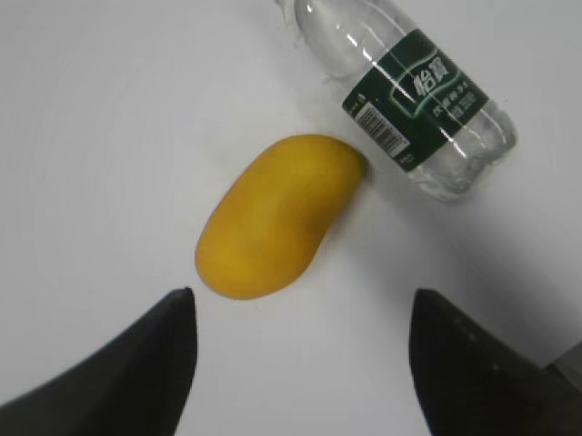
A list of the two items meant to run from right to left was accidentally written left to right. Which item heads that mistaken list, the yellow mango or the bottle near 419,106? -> The yellow mango.
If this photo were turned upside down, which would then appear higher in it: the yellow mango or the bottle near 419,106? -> The yellow mango.
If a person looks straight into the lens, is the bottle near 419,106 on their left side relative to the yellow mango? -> Yes.
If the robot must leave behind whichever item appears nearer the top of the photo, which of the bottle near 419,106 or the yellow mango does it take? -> The yellow mango.
